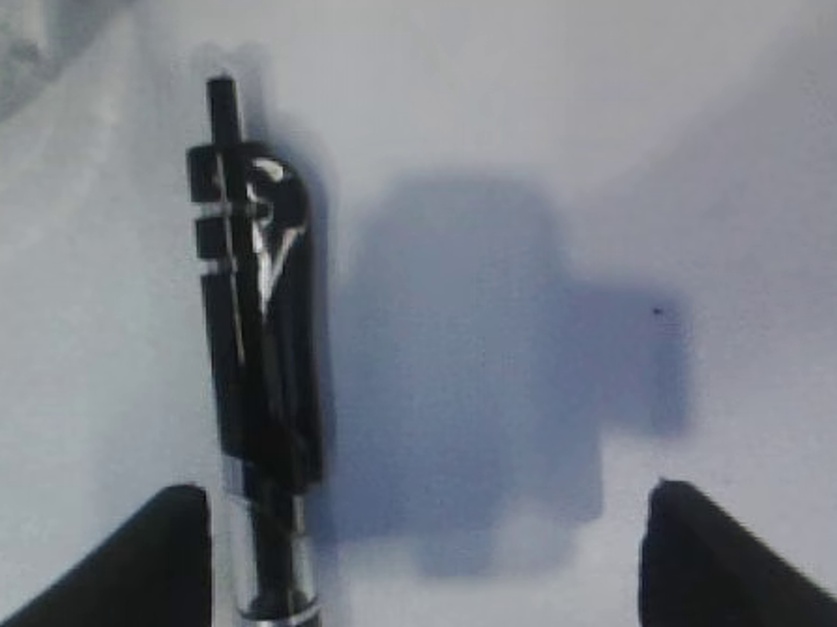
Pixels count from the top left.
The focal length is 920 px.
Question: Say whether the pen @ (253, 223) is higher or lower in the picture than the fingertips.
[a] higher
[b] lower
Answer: a

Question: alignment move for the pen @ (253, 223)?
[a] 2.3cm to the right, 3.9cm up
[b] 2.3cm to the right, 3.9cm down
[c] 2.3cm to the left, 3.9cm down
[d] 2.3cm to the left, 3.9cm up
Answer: d

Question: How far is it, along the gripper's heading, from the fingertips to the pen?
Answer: 1.6cm.

